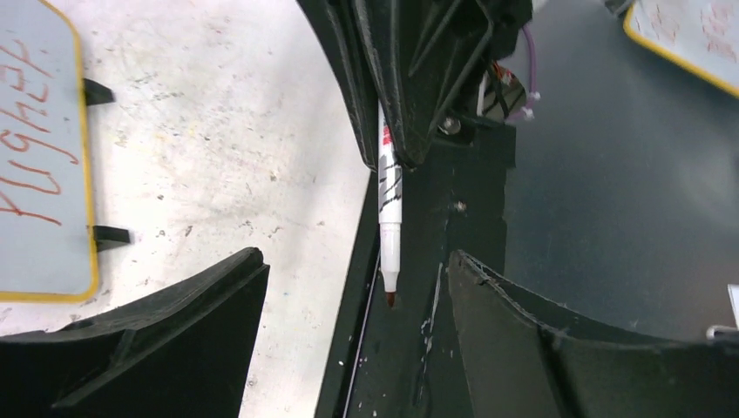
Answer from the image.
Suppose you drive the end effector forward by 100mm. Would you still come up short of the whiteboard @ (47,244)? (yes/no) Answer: no
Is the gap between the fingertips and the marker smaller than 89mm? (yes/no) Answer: yes
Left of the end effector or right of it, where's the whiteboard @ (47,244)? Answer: left
